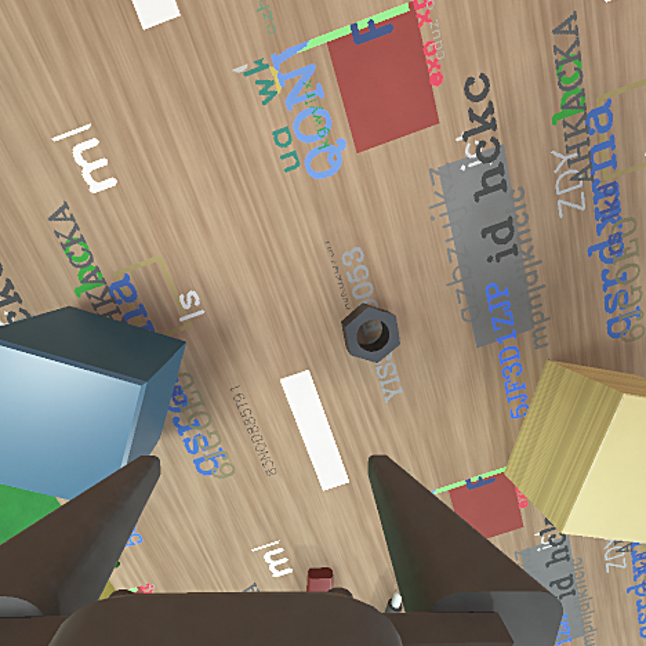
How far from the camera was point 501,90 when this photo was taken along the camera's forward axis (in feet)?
0.57

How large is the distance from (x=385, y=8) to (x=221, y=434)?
217 millimetres

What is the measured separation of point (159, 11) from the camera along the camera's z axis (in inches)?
6.04

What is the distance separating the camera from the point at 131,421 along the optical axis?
128 millimetres

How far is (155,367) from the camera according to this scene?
14.0cm

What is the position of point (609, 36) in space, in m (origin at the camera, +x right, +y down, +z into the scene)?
(0.128, -0.128, 0.176)

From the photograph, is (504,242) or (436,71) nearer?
(436,71)

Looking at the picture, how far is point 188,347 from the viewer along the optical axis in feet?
0.60

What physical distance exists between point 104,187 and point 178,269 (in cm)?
4.9

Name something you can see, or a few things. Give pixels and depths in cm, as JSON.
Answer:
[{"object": "nut", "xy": [381, 343], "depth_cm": 18.7}, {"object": "cube", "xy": [65, 400], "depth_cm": 12.4}, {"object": "block", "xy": [603, 453], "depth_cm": 16.7}]

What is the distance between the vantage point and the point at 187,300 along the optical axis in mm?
179

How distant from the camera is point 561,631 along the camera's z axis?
257 millimetres

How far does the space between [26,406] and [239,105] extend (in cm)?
15.1

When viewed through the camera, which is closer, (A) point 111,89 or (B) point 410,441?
(A) point 111,89

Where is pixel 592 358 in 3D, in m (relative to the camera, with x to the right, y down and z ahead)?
(0.152, 0.021, 0.211)

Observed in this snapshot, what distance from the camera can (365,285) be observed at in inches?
7.38

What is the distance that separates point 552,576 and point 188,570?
0.24 metres
